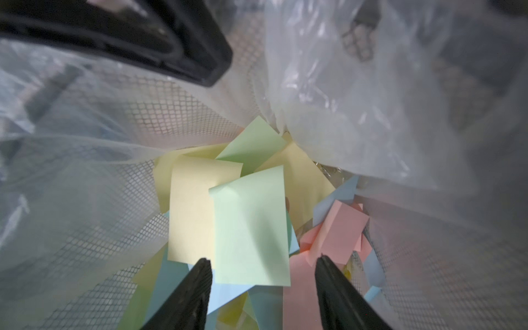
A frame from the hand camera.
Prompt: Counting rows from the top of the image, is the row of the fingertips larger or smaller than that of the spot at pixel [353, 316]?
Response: Smaller

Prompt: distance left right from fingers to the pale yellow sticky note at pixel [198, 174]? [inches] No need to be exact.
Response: Left 2 inches

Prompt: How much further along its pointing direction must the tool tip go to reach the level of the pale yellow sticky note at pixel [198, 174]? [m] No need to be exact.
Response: 0.06 metres

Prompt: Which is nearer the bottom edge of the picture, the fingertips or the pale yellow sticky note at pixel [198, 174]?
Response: The fingertips

